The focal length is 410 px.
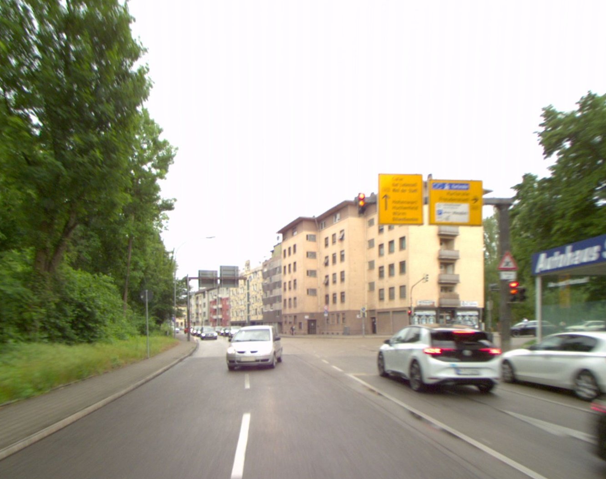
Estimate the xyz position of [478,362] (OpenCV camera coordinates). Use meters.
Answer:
(3.61, 2.54, 8.38)

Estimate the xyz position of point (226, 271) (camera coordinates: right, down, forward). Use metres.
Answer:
(-7.99, 3.37, 43.07)

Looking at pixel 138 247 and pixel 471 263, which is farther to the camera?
pixel 471 263

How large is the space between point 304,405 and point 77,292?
15.4 metres

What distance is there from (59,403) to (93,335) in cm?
1094

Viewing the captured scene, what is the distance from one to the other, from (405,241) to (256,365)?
39.8m

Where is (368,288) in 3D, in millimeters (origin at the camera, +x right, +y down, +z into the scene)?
(8834, 6718, 56569)

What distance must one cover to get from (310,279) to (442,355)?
55.8m

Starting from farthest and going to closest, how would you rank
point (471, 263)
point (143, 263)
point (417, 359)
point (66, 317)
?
1. point (471, 263)
2. point (143, 263)
3. point (66, 317)
4. point (417, 359)

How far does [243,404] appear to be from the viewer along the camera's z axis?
326 inches

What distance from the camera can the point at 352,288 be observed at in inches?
2199

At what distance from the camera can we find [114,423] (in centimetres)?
683

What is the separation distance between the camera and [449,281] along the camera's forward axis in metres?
50.5

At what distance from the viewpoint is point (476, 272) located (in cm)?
5226

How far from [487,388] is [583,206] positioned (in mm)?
19561

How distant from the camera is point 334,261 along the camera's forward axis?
6118cm

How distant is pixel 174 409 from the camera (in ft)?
25.8

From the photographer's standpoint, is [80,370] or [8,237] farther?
[8,237]

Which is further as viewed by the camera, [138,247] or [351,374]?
[138,247]

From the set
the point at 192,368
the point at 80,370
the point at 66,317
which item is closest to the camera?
the point at 80,370

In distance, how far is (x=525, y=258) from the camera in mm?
24608

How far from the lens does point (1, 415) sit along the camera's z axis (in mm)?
6862

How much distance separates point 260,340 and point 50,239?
895cm
